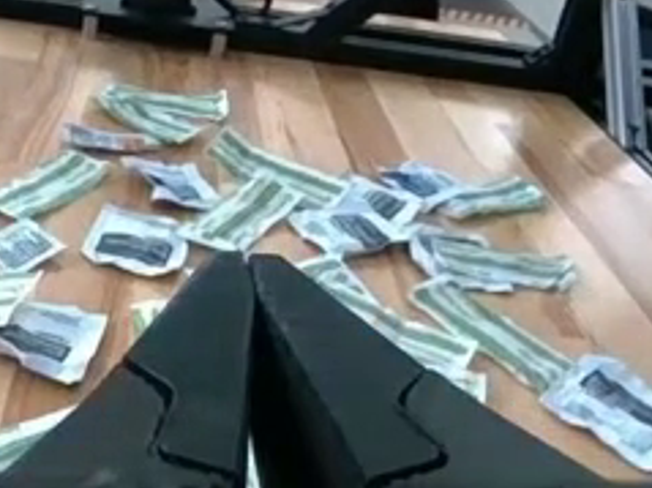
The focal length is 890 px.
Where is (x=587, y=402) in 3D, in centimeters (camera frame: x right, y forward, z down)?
(10.9, 41.2, 6.6)

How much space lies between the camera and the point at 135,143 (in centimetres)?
53.7

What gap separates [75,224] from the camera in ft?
1.448

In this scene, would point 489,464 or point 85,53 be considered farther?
point 85,53

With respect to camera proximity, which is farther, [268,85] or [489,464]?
[268,85]

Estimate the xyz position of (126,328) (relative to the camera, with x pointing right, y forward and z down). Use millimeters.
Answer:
(-87, 381, 37)

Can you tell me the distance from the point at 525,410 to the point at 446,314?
65 millimetres

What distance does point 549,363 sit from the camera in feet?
1.415

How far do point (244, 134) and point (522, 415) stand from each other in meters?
0.277

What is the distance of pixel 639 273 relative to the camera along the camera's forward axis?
53.7 centimetres

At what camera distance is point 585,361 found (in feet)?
1.432

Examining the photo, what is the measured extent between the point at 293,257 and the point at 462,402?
0.391 metres

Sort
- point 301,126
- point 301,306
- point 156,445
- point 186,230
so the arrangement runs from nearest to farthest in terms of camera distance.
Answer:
1. point 156,445
2. point 301,306
3. point 186,230
4. point 301,126

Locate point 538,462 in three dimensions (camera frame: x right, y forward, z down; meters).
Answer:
(0.014, 0.065, 0.015)

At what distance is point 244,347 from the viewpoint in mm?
81

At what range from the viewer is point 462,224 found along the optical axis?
0.540 metres

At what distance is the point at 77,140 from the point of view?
0.523m

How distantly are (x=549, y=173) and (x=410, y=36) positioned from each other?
0.705 ft

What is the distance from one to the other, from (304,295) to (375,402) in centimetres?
2.4

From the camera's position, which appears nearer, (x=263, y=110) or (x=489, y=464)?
(x=489, y=464)

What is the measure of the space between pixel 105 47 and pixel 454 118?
279mm

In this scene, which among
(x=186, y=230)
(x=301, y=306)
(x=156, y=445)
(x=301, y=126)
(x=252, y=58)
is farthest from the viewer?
(x=252, y=58)

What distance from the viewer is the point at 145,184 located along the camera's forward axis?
497mm
